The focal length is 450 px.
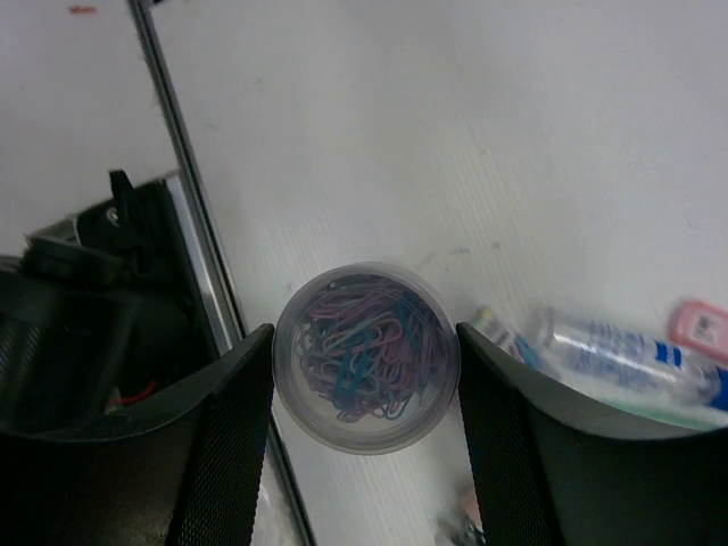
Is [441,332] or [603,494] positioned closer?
[603,494]

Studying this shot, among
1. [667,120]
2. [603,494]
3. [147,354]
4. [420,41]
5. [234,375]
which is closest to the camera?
[603,494]

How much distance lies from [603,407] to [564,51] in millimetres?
278

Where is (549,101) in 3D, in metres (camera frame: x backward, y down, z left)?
(-0.285, -0.115, -0.114)

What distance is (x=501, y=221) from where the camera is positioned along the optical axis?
0.922ft

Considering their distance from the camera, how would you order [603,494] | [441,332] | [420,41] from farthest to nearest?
1. [420,41]
2. [441,332]
3. [603,494]

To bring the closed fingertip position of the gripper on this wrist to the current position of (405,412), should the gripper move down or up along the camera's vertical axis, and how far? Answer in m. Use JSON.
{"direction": "down", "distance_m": 0.024}

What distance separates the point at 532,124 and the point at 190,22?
26.7 centimetres

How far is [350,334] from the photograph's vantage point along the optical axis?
0.148 meters

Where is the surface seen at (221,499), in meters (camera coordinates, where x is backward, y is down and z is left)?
(-0.095, 0.047, 0.032)

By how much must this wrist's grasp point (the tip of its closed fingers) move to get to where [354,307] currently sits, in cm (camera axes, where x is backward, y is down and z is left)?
(-0.1, -0.9, 0.5)

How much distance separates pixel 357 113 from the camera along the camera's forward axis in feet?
1.005

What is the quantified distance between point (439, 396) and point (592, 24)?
278 millimetres

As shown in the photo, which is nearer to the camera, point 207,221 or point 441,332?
point 441,332

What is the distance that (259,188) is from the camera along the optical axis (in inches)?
12.26

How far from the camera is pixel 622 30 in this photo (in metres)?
0.284

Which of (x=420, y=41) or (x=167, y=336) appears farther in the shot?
(x=420, y=41)

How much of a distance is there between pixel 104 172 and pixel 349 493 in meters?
0.281

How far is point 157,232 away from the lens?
305mm

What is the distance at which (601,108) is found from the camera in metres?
0.280

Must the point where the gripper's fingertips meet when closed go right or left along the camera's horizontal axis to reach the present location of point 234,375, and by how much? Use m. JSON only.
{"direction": "left", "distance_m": 0.031}

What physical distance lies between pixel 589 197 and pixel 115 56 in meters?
0.352

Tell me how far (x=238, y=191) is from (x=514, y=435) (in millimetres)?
269

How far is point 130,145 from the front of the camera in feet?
1.056

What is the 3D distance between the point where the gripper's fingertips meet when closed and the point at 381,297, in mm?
13

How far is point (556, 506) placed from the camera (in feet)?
0.246

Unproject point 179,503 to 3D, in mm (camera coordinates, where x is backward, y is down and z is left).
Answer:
(-75, 38, 33)
